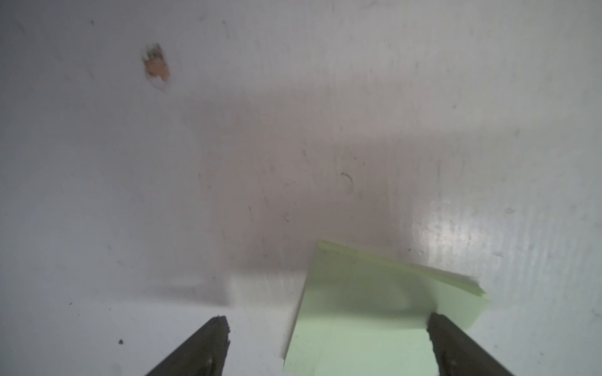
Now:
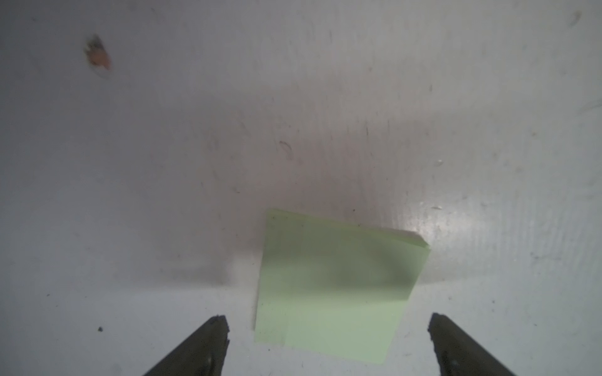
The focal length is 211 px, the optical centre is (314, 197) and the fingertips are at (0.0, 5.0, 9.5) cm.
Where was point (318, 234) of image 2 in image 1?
[367, 271]
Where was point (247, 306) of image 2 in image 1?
[279, 333]
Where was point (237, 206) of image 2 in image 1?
[285, 234]
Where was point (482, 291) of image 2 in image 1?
[532, 343]
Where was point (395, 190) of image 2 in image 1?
[457, 234]
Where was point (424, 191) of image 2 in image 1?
[489, 237]
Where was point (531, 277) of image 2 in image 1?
[588, 334]
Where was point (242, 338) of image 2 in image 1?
[268, 365]
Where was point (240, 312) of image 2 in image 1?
[270, 339]
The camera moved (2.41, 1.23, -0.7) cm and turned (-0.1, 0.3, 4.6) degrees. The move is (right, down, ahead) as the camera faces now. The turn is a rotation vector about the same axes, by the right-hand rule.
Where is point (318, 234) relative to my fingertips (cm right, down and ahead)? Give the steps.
In image 1: (367, 271)
Lens distortion: small
Corrected for the turn = (367, 271) rotated by (0.1, -0.3, -4.6) degrees = (372, 266)
Shift in x = 372 - 318 = 54 px
Pixels from centre = 372 - 314 = 58 px
Depth = (focal length * move right - pixels from centre * move ahead) / shift = (211 * 2.41 - 58 * (-0.7)) / 54 = (508.51 - (-40.6)) / 54 = 549.11 / 54 = 10.2 cm
Right of the camera = (x - centre x) * depth / focal length = (318 - 314) * 10.2 / 211 = 0.2 cm
Down from the camera = (y - centre y) * depth / focal length = (234 - 197) * 10.2 / 211 = 1.8 cm
Offset = (right, down, depth) - fingertips = (0.2, 1.8, 10.2) - (0.0, 5.0, 9.5) = (0.2, -3.2, 0.7) cm
Between the fingers? no
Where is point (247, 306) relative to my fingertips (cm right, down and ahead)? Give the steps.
In image 1: (279, 333)
Lens distortion: small
Corrected for the turn = (279, 333) rotated by (0.1, -0.3, -4.6) degrees = (289, 335)
Shift in x = 289 - 247 = 42 px
Pixels from centre = 289 - 314 = -25 px
Depth = (focal length * move right - pixels from centre * move ahead) / shift = (211 * 2.41 - (-25) * (-0.7)) / 42 = (508.51 - 17.5) / 42 = 491.01 / 42 = 11.7 cm
Right of the camera ≈ -3.8 cm
Down from the camera ≈ 5.7 cm
Offset = (right, down, depth) - fingertips = (-3.8, 5.7, 11.7) - (0.0, 5.0, 9.5) = (-3.8, 0.7, 2.2) cm
Between the fingers? no
